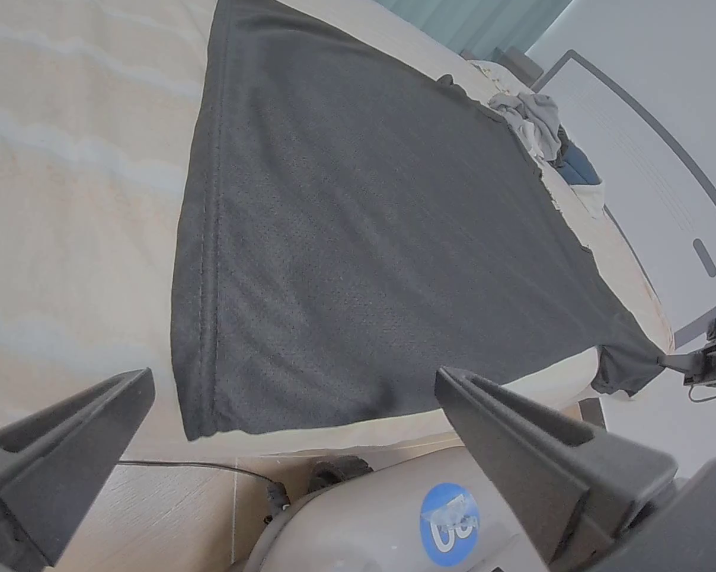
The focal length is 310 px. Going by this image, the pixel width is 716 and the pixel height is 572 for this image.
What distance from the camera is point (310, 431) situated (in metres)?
0.124

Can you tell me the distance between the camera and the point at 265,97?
164 mm

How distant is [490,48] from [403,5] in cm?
66.6

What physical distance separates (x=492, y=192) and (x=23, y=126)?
1.205ft

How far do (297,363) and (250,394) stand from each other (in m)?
0.022

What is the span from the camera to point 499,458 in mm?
75

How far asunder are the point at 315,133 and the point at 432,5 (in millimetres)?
1811

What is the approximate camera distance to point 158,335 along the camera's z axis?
8.8 cm

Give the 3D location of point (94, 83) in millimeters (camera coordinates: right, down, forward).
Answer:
(-128, -97, 93)

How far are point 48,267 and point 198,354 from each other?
0.194 feet

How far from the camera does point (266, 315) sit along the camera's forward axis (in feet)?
0.382

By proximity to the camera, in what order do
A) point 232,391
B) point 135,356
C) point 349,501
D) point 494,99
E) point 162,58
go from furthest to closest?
point 494,99 > point 349,501 > point 162,58 > point 232,391 > point 135,356

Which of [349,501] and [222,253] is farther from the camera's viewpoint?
[349,501]

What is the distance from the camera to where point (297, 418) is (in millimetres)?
119

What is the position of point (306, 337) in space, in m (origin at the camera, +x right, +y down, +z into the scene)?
(-0.020, 0.022, 0.126)

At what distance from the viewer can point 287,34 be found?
21.4cm

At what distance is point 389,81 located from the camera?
11.15 inches

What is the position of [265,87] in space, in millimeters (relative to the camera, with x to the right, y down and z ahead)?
(-57, -130, 168)

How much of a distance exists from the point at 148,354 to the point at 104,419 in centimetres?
3.0

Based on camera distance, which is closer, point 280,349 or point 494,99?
point 280,349

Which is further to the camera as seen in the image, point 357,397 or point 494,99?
point 494,99

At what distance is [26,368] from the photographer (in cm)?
6.4

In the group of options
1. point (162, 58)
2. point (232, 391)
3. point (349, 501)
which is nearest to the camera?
point (232, 391)
